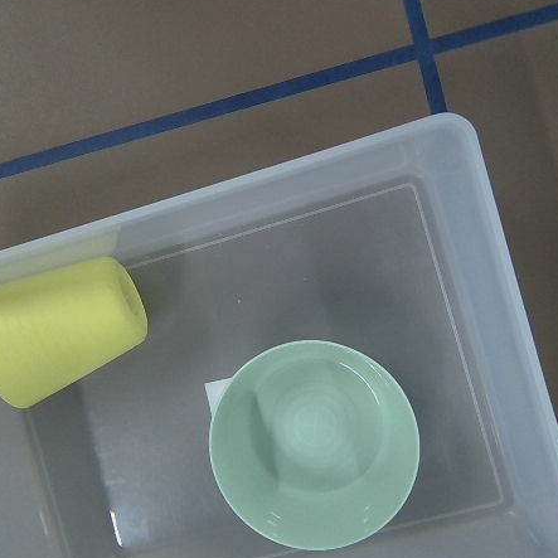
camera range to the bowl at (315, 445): 0.375 metres
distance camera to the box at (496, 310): 0.299 metres
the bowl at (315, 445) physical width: 0.124 metres
